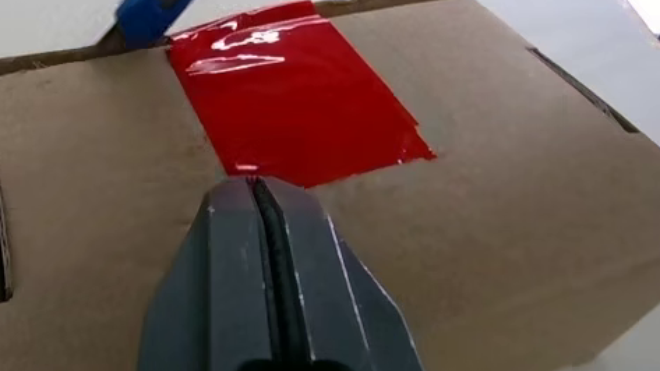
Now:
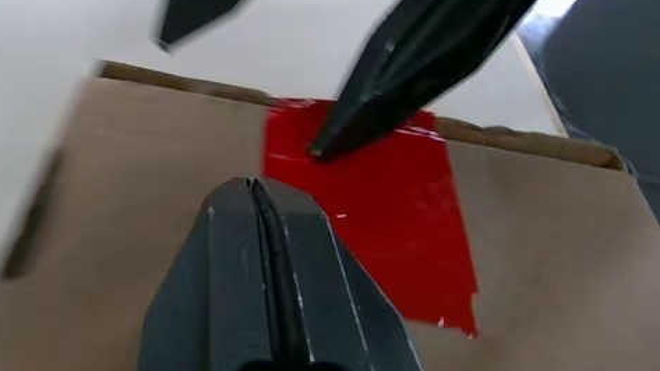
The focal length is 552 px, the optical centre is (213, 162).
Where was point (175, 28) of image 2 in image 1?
moved
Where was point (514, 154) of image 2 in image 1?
moved
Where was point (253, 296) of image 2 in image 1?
on the gripper
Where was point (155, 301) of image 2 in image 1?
on the gripper
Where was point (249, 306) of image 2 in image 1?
on the gripper
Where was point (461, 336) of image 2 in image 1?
moved
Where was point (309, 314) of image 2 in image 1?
on the gripper
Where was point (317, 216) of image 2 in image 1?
on the gripper
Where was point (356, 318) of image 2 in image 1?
on the gripper
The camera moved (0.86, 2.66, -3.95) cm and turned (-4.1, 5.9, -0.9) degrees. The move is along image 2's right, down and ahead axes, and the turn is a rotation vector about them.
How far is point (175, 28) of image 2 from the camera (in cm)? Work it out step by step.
Same point in image 1: it moved, so can't triangulate
Depth by eye ≈ 17.5 cm
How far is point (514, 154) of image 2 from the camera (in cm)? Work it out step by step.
Same point in image 1: it moved, so can't triangulate
Depth by eye ≈ 13.9 cm
